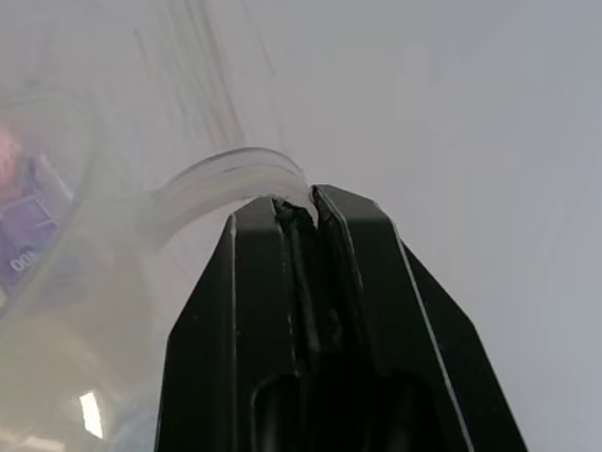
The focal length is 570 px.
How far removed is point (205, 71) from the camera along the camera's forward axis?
593 mm

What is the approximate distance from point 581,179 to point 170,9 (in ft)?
1.826

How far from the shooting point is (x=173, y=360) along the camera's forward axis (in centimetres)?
6.2

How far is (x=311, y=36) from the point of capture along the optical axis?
23.17 inches

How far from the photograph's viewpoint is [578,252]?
793 millimetres

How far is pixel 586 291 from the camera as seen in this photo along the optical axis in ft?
2.656

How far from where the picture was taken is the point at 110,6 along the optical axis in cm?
54.8

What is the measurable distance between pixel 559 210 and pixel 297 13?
0.438 m

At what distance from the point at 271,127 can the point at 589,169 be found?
433 millimetres

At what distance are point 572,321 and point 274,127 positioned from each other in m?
0.511

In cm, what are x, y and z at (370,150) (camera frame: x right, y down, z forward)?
(7.7, -8.5, 64.4)

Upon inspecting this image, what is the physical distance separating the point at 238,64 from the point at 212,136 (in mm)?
83

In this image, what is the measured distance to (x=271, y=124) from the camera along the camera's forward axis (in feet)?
2.015

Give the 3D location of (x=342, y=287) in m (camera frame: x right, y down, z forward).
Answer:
(0.005, 0.007, 0.067)

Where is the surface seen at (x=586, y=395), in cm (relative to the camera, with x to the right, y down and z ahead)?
(41.3, 24.6, 85.3)

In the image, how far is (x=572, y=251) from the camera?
790 mm

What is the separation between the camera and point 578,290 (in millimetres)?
806

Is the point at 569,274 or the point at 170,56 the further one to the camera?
the point at 569,274
